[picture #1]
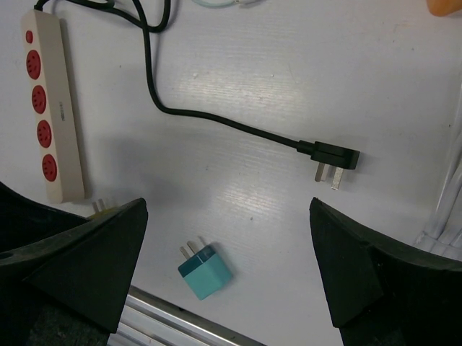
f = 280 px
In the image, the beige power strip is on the left.
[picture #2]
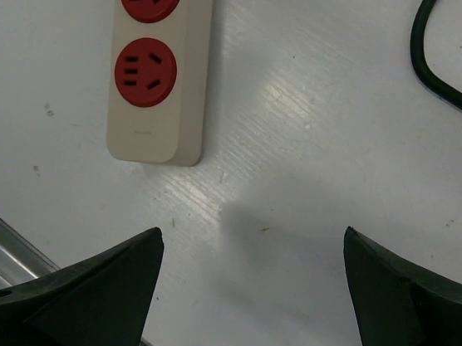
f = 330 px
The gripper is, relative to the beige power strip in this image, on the right.
